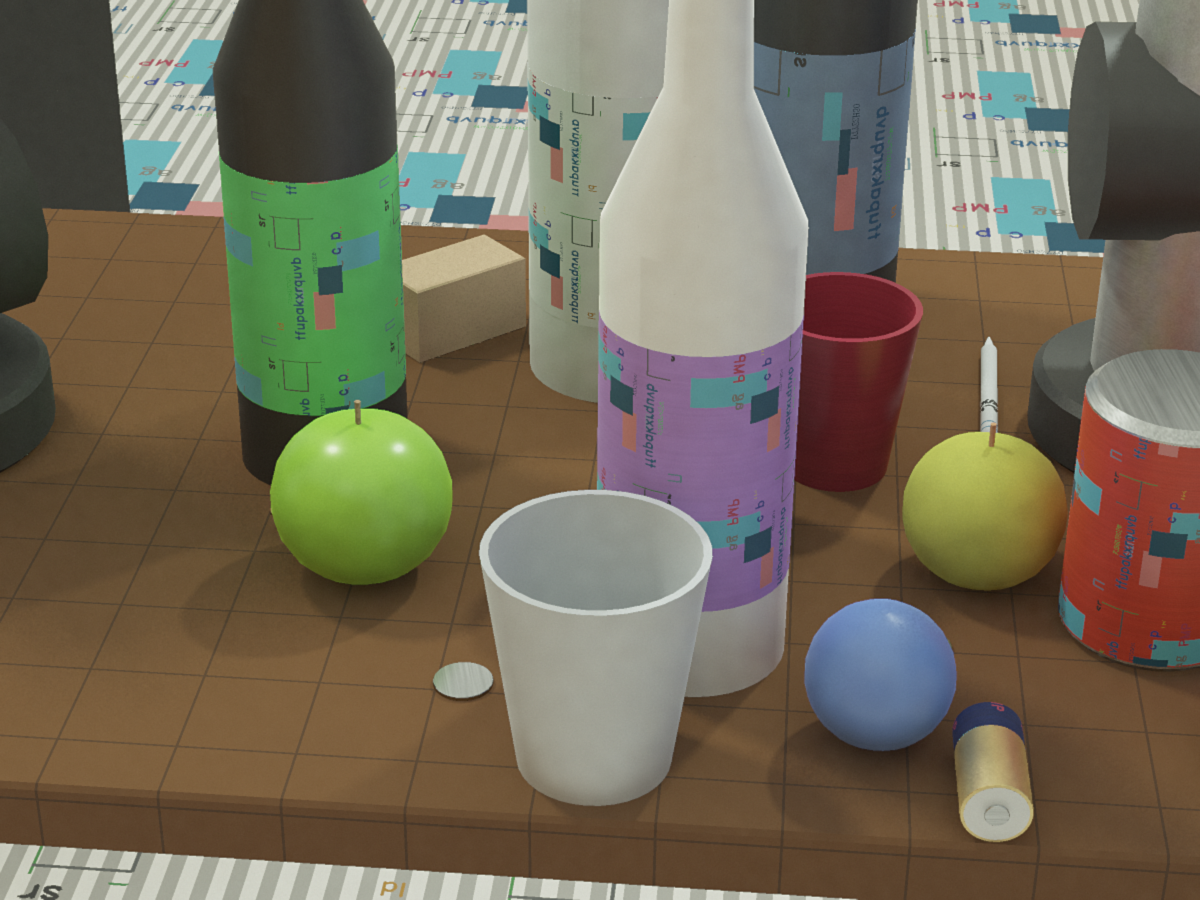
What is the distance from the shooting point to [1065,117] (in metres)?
3.32

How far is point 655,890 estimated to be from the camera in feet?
6.24

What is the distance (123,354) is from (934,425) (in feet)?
1.30

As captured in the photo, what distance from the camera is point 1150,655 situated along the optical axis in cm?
93.7

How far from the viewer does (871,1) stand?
109.1cm

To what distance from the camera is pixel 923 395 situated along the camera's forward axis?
1.14 metres

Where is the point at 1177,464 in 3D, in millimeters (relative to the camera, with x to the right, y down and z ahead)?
(217, 5, 893)

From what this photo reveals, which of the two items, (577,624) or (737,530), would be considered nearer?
(577,624)

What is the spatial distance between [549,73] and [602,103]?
0.03 meters

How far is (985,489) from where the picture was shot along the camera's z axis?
958 millimetres

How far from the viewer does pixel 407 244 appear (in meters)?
1.28

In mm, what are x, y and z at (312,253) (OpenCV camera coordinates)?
(-121, -83, 998)

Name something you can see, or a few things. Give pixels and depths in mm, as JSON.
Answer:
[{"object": "box", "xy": [462, 296], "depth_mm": 1163}, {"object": "cup", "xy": [595, 663], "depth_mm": 826}]

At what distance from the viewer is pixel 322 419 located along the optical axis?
981mm

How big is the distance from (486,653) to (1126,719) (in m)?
0.25

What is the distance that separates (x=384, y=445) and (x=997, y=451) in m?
0.25

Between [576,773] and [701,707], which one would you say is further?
[701,707]

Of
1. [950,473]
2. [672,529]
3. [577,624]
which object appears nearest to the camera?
[577,624]
